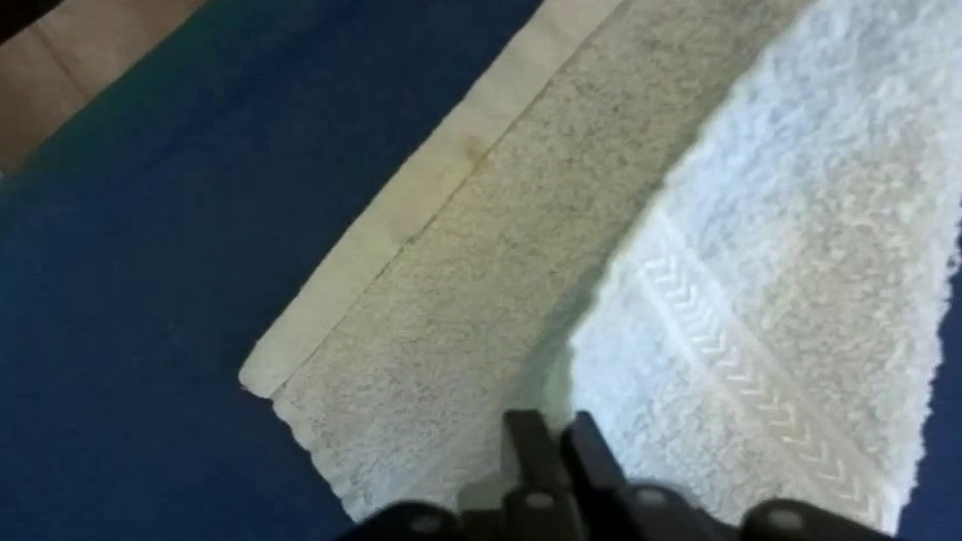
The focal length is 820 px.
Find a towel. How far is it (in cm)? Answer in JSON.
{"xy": [650, 251], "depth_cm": 20.9}
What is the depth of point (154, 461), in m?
0.258
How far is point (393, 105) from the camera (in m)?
0.218
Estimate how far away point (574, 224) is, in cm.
21.5
